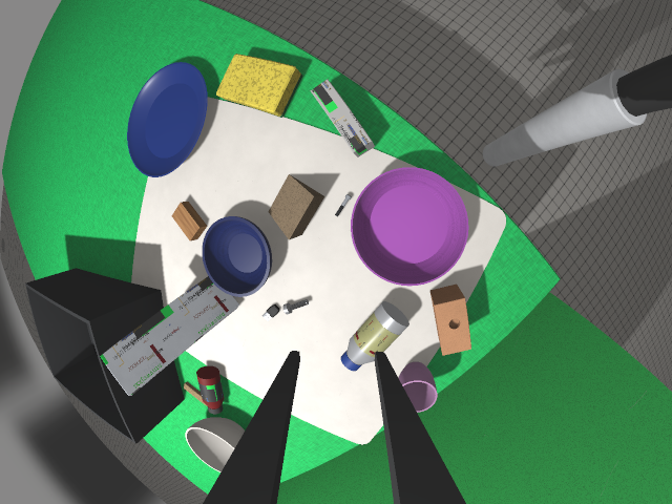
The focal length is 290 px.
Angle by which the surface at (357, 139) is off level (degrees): 0
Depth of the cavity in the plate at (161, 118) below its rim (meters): 0.019
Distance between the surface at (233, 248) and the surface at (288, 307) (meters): 0.118
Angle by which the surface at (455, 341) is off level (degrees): 0
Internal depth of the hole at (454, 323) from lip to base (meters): 0.008
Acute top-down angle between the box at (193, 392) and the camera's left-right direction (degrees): 29
